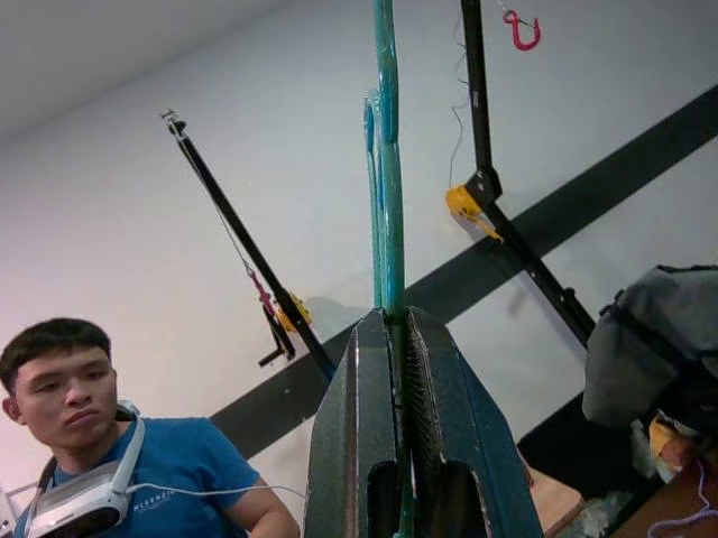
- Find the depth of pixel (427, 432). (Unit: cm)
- 7.2 centimetres
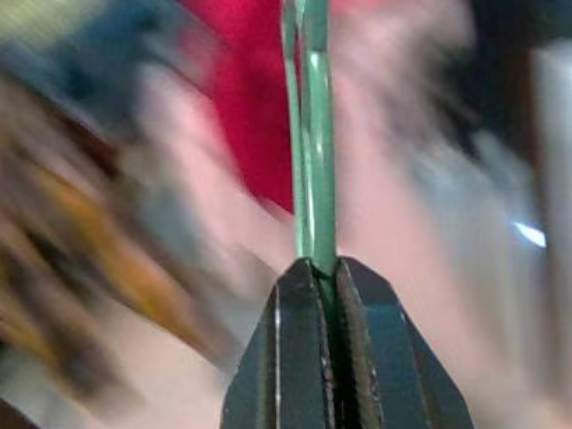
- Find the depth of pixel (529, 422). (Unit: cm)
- 83.4 centimetres
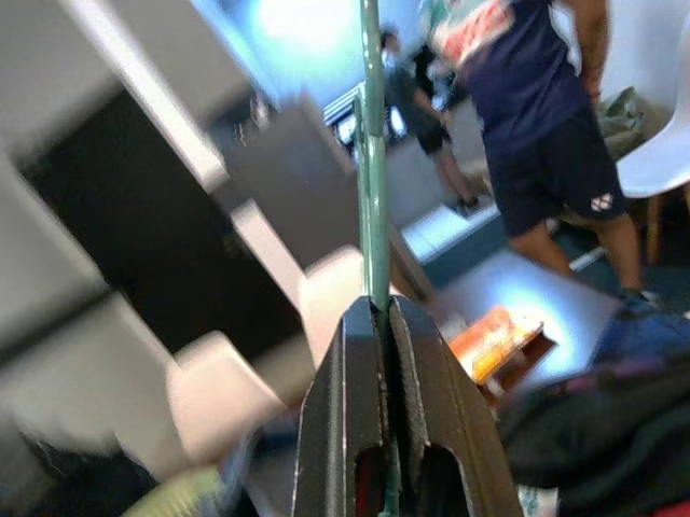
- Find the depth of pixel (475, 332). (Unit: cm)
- 61.9 centimetres
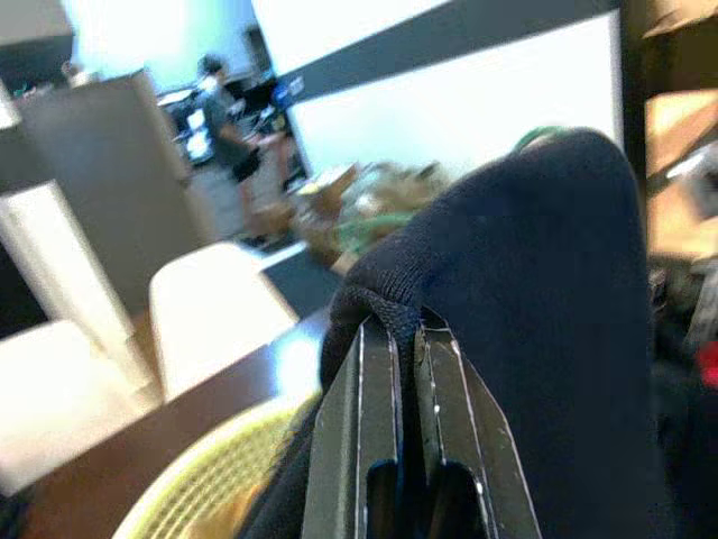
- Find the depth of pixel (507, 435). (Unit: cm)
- 6.9 centimetres
